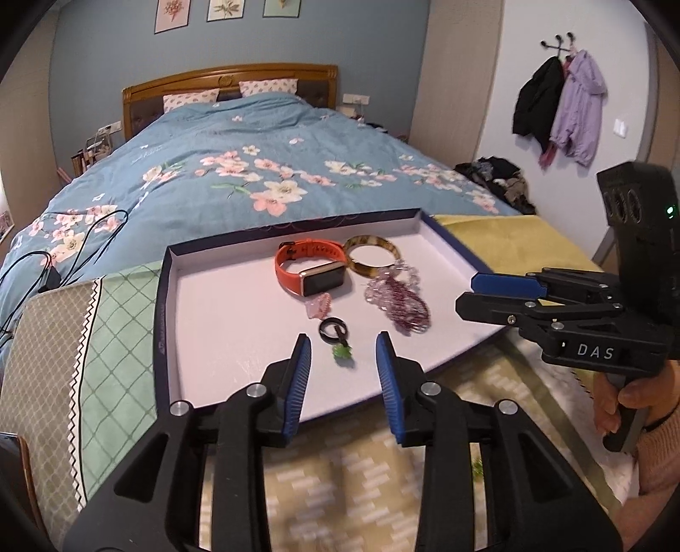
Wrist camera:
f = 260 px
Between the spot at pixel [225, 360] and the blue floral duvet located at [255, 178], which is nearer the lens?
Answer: the spot at pixel [225, 360]
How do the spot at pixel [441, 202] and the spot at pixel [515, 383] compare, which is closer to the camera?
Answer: the spot at pixel [515, 383]
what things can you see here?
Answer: there's a bed, a shallow box holding a smartwatch and some small accessories, black grippers, coats on a wall hook and framed pictures.
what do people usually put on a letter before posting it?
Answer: a stamp
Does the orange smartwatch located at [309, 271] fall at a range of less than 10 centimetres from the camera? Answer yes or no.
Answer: no
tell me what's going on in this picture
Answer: a gripper is pointed at a shallow box of small accessories in a bedroom, while a hand on the right holds another gripper.
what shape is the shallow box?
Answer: rectangular
